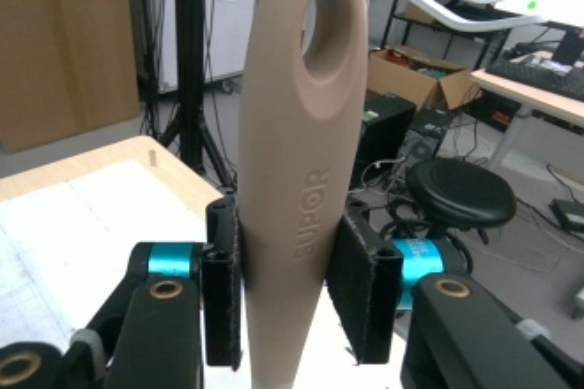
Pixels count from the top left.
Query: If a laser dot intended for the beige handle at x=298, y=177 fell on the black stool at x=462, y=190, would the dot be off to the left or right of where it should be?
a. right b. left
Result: a.
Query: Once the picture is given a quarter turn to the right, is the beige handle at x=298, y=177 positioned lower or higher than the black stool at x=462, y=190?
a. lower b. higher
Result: b.
